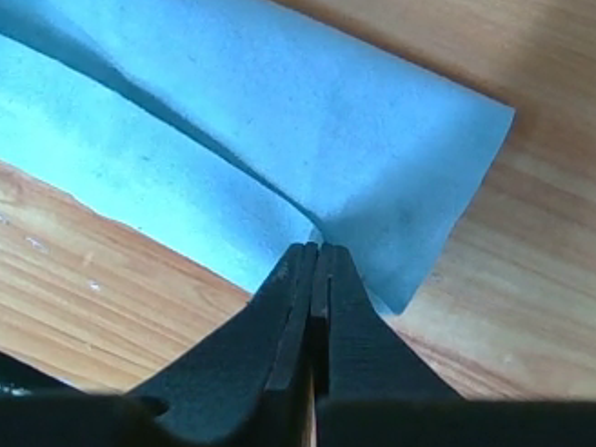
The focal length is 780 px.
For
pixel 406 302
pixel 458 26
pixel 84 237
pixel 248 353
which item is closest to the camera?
pixel 248 353

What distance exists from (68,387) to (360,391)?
15.9cm

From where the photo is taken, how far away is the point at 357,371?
0.09 m

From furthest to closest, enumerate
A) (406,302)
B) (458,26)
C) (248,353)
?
1. (406,302)
2. (458,26)
3. (248,353)

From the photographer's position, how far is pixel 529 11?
12.3 cm

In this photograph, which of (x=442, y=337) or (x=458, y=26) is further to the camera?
(x=442, y=337)

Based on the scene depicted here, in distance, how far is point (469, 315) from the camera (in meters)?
0.16

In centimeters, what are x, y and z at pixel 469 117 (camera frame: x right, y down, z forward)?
(3.0, -1.8, 13.3)

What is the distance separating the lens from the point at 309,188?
150 millimetres

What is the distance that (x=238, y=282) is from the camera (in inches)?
6.77

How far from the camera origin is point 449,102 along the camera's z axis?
133 millimetres

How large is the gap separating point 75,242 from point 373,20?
0.09 m

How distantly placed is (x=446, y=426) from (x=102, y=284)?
0.548ft

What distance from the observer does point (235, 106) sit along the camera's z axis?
14.7 cm

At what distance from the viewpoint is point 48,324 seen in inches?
8.11

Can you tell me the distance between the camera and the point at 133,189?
0.544 ft

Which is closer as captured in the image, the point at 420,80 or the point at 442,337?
the point at 420,80

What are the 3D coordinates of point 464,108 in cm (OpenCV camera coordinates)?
(2.9, -2.0, 13.2)

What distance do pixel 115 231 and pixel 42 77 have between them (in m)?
0.04

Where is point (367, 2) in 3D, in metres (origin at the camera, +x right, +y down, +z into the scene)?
(0.012, -0.038, 0.131)

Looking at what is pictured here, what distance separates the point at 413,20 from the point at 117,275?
96 millimetres

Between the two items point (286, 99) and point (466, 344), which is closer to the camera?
point (286, 99)
